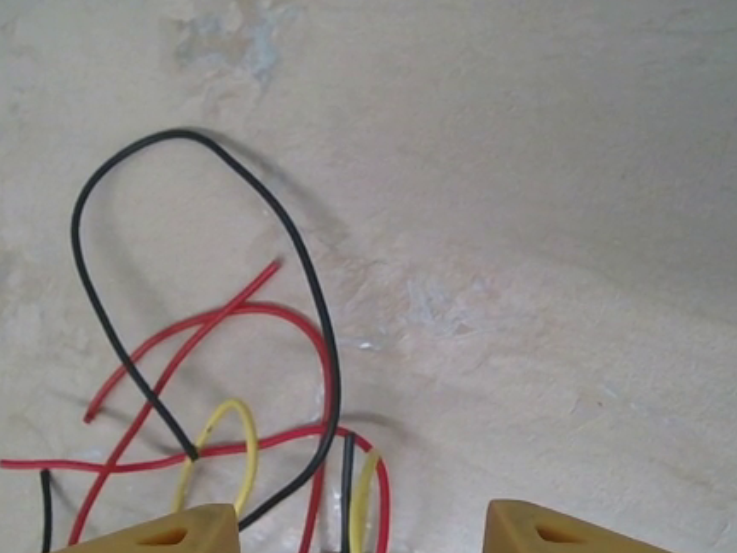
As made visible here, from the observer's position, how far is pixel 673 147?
194 mm

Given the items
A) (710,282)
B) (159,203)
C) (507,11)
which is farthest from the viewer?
(159,203)

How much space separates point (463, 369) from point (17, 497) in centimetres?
19.6

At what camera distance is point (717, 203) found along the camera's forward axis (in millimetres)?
189

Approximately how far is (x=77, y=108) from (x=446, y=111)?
5.99 inches

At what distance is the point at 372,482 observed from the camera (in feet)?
0.72

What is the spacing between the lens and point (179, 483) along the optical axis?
240mm

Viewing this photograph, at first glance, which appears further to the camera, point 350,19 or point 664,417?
point 350,19

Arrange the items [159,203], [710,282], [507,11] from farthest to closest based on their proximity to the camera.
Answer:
[159,203], [507,11], [710,282]

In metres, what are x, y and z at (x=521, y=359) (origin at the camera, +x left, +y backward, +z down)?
(-0.047, -0.206, 0.025)

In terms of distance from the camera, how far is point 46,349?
0.27 m

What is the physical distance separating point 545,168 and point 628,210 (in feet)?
0.09

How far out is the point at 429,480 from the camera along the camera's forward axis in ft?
0.70

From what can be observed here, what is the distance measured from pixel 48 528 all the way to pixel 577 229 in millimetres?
226

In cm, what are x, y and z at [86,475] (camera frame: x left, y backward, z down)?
(11.2, -26.1, 7.9)

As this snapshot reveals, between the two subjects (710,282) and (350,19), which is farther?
(350,19)

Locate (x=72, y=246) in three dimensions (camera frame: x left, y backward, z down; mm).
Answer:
(116, -260, -12)

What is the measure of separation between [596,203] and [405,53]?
0.259ft

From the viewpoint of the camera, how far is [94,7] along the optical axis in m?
0.27

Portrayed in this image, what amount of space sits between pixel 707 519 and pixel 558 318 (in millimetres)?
69

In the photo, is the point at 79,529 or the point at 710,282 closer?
the point at 710,282

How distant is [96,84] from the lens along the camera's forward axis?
0.27 meters

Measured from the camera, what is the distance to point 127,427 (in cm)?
25.6
